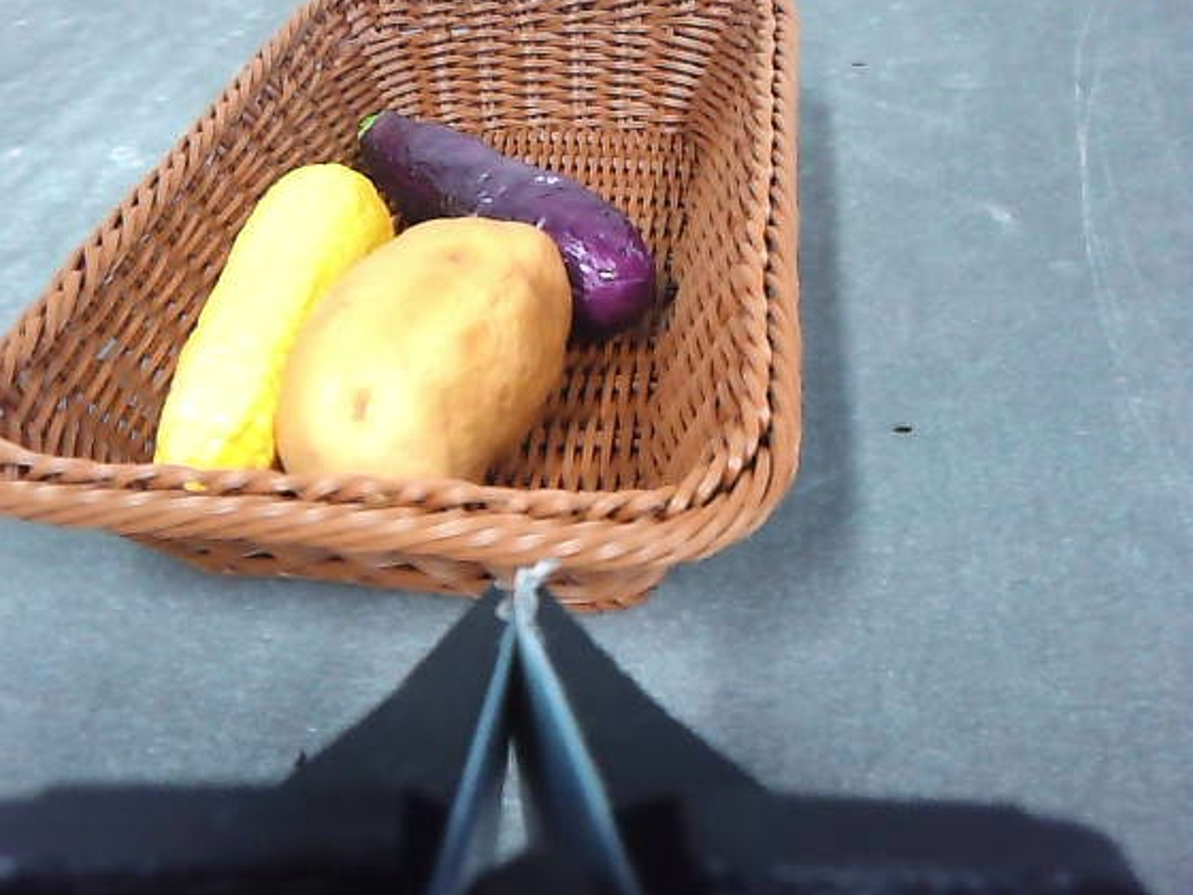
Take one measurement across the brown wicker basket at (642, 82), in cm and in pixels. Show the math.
True span ~ 19.1 cm
Edges: (50, 288), (795, 288)
Span in pixels = 795 - 50 = 745 px
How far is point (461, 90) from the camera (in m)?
0.401
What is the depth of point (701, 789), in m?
0.079
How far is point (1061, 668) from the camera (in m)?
0.220
